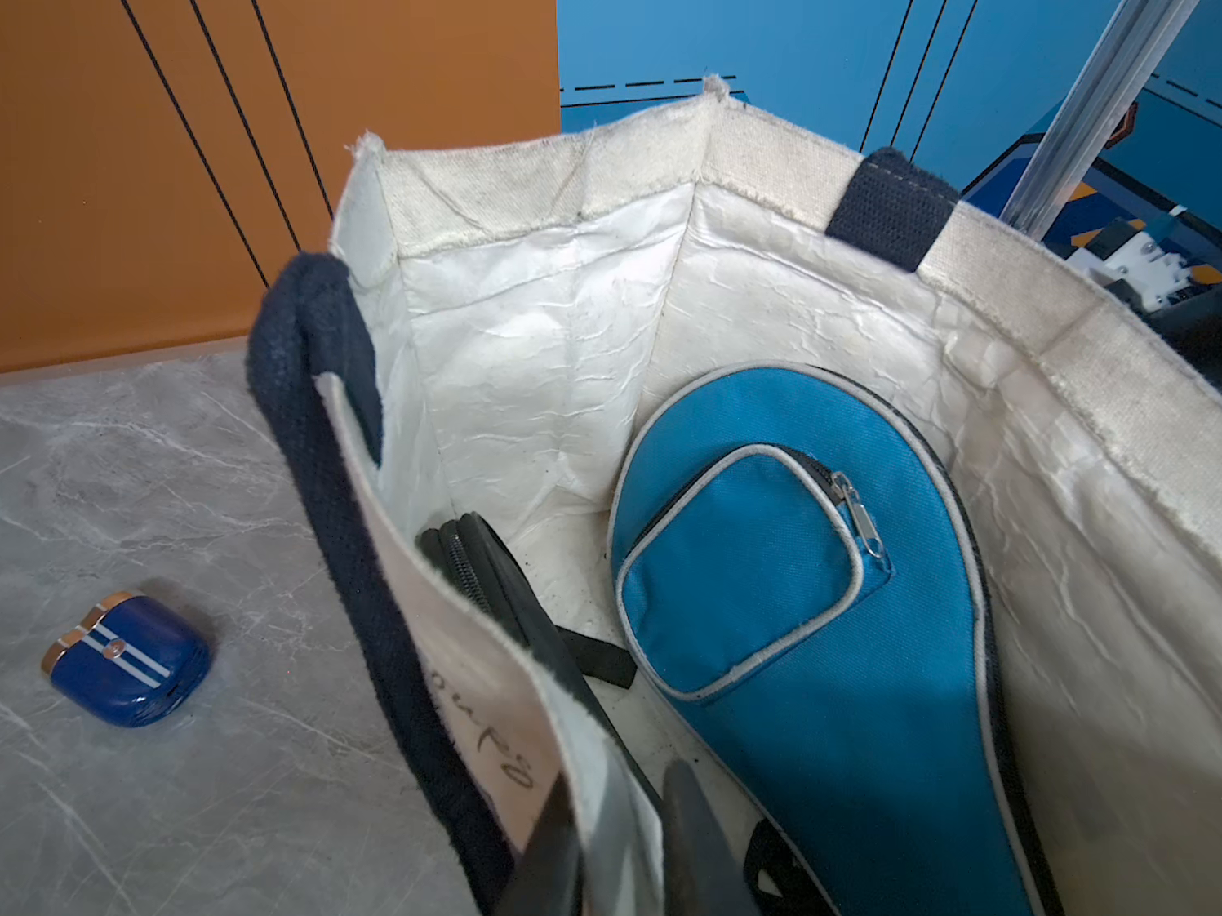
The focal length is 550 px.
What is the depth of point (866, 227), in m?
0.210
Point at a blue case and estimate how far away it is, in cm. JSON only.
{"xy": [800, 593], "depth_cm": 23.2}
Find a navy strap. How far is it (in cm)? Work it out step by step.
Pixel: (898, 202)
Endpoints: (848, 185), (939, 231)
Apparent size = √((939 − 848)² + (231 − 185)²) = 102 px
Real size ≈ 3.7 cm
Distance = focal length × real size ÷ apparent size = 550 × 3.7 ÷ 102 = 20.0 cm
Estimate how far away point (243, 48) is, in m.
0.372
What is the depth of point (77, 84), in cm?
35.9
